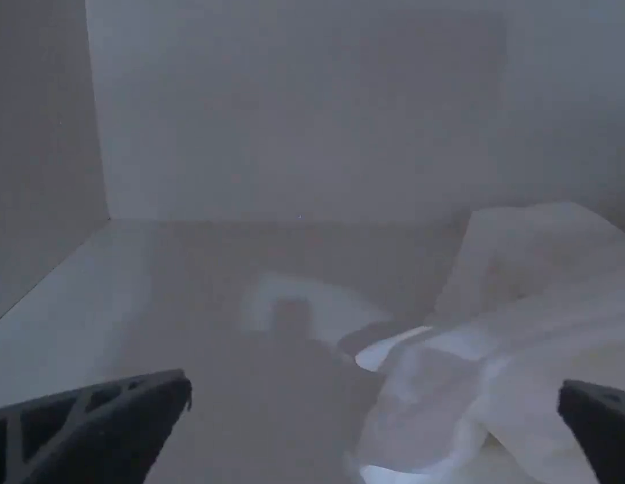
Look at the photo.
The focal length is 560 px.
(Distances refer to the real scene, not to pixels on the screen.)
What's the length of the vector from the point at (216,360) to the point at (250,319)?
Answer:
Roughly 6.4 centimetres
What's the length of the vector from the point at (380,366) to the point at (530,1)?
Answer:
Roughly 44.1 centimetres
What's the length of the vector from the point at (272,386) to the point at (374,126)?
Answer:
Roughly 35.5 centimetres
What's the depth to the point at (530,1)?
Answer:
Roughly 57.9 centimetres
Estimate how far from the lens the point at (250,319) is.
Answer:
Roughly 48.6 centimetres
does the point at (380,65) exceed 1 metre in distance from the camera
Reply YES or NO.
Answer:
NO
